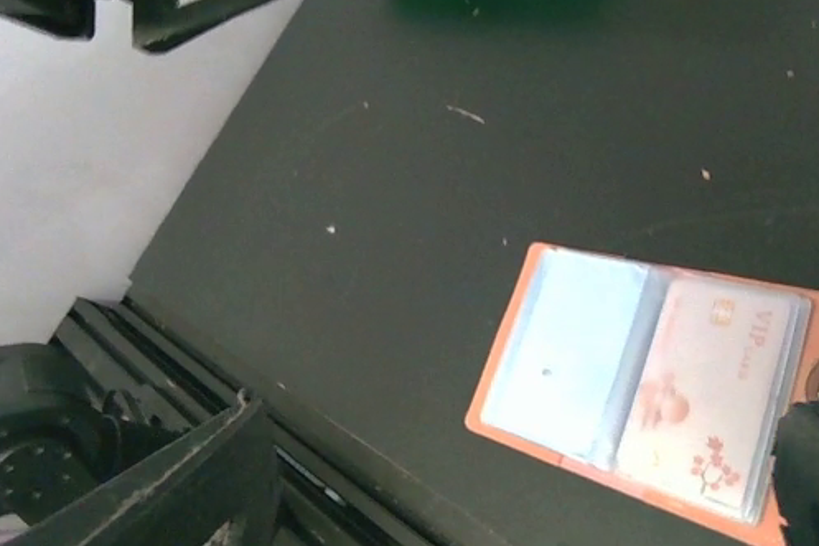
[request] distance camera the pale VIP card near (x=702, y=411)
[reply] I'd say 10.5 in.
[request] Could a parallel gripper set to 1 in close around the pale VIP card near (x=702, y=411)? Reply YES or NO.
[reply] NO.
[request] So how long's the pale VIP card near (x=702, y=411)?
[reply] It comes to about 3.7 in.
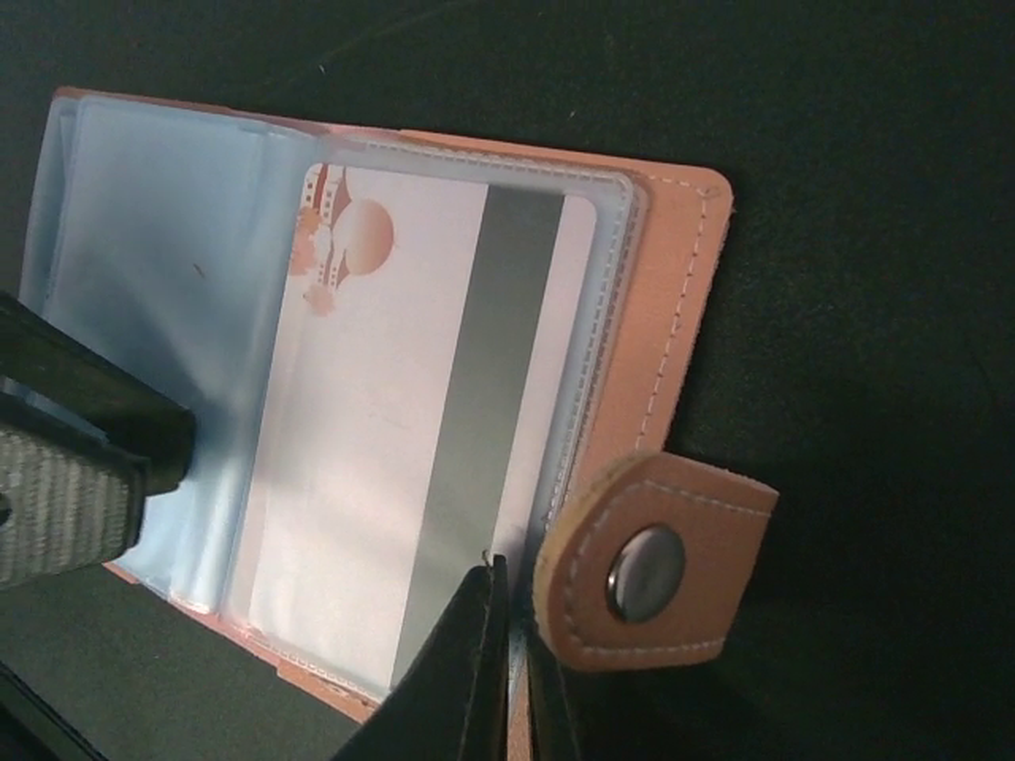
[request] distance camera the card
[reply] I'd say 4.1 in.
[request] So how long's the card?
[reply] It comes to about 3.6 in.
